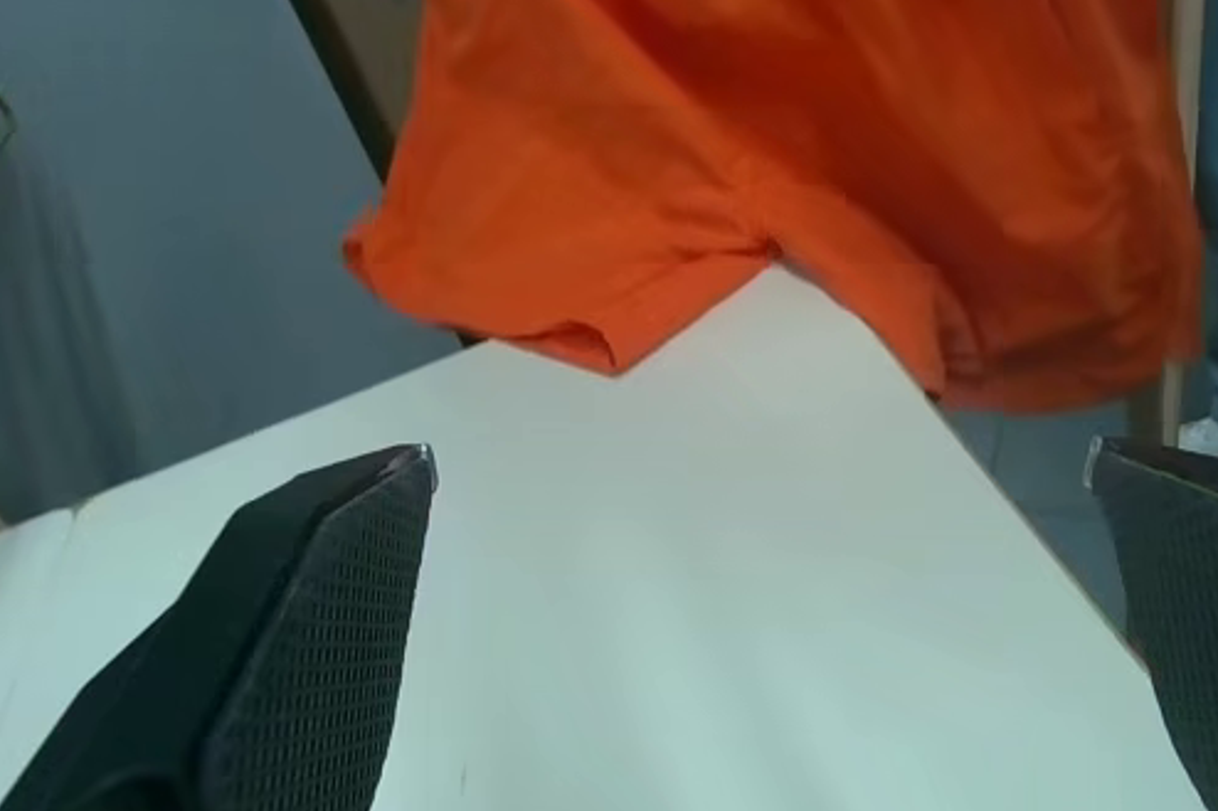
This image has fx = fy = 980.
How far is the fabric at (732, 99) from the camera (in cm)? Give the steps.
Actual size ≈ 37.8 cm
Edge pixels: (415, 99), (1172, 99)
Size in the image = 1172 − 415 = 757 px
Distance = focal length × actual size ÷ size in the image = 980 × 37.8 ÷ 757 = 48.9 cm
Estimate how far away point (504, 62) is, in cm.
49.4
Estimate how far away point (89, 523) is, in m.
0.502
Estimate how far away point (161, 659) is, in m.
0.065
